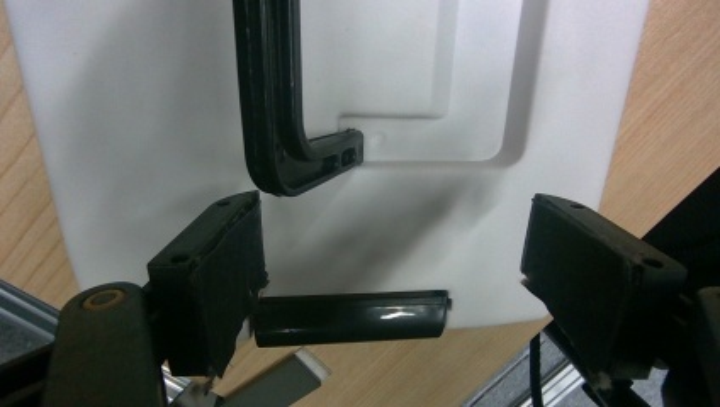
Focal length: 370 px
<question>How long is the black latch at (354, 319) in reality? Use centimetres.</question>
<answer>6.8</answer>
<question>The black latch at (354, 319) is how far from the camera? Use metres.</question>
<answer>0.128</answer>
